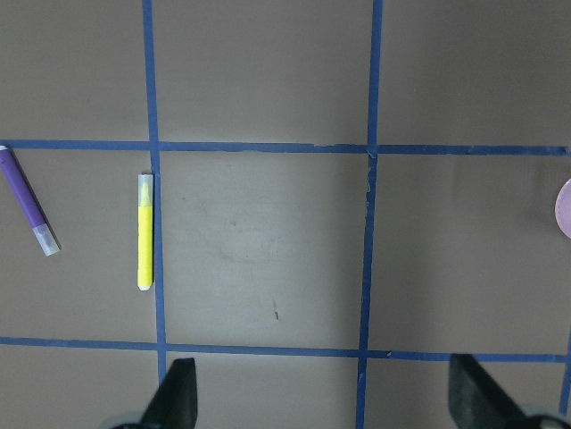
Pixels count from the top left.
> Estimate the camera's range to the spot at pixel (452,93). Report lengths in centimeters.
43.4 centimeters from the camera.
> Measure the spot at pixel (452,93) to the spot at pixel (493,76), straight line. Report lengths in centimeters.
Around 4.4 centimeters, point to point.
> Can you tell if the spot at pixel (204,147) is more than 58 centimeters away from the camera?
No
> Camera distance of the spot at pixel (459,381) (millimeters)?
Approximately 136 millimeters.
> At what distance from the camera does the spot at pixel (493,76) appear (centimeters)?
42.9 centimeters.
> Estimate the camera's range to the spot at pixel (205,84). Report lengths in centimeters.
I'd estimate 44.4 centimeters.
